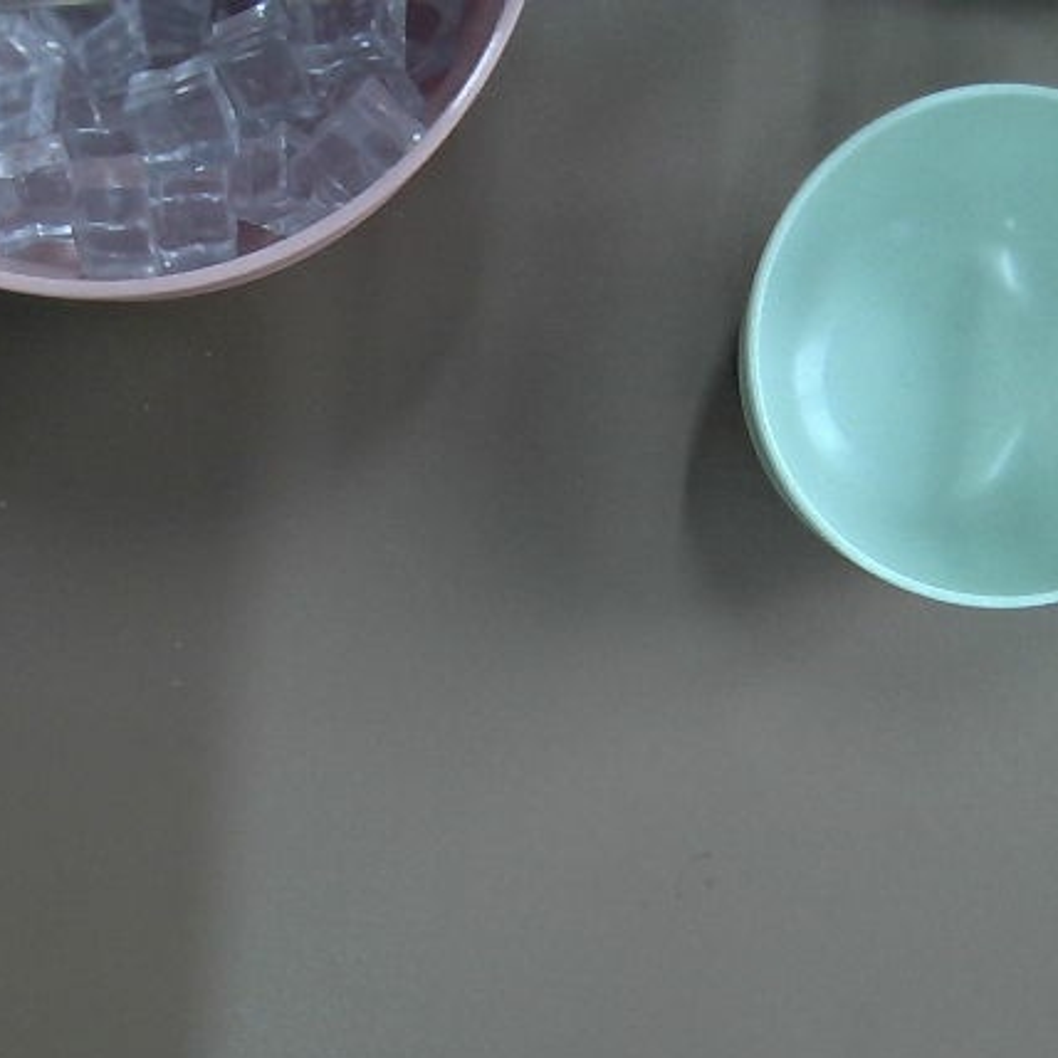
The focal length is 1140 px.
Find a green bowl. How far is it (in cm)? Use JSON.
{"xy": [977, 359], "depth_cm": 34.5}
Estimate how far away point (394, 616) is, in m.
0.349
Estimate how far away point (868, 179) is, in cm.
31.0
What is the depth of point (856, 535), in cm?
31.1
